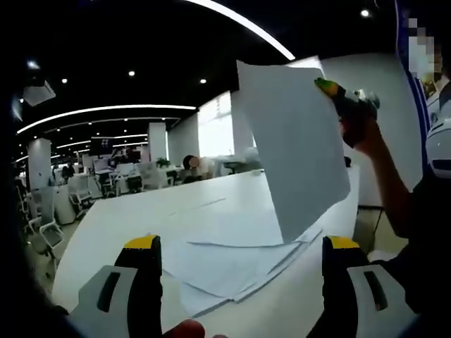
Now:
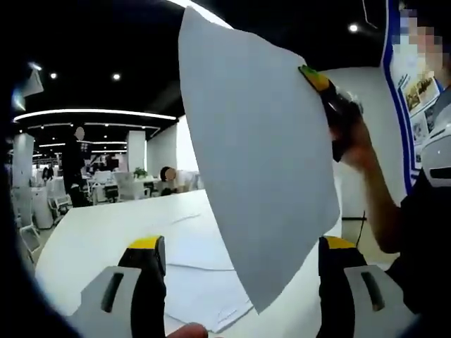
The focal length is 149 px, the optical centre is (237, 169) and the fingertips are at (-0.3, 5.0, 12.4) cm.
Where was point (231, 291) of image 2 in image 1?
[251, 265]
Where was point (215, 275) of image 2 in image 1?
[236, 251]
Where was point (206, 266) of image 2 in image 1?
[228, 244]
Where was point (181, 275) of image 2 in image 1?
[205, 252]
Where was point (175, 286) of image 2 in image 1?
[198, 262]
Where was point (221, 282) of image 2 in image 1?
[242, 257]
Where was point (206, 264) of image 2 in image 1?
[228, 242]
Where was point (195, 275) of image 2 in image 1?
[218, 252]
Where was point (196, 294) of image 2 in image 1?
[219, 268]
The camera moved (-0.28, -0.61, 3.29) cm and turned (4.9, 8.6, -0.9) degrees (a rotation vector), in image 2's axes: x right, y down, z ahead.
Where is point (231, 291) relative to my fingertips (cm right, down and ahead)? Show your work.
In image 1: (251, 265)
Lens distortion: too large to triangulate
Depth by eye ≈ 19.2 cm
Right of the camera ≈ -1.1 cm
Down from the camera ≈ 21.1 cm
From the fingertips = (right, down, depth) − fingertips = (-1.1, 21.1, 19.2) − (-0.3, 5.0, 12.4) = (-0.8, 16.1, 6.8) cm
Between the fingers? no
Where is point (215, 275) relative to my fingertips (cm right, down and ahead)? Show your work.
In image 1: (236, 251)
Lens distortion: too large to triangulate
Depth by eye ≈ 23.9 cm
Right of the camera ≈ -4.5 cm
Down from the camera ≈ 21.1 cm
From the fingertips = (right, down, depth) − fingertips = (-4.5, 21.1, 23.9) − (-0.3, 5.0, 12.4) = (-4.2, 16.1, 11.5) cm
Between the fingers? no
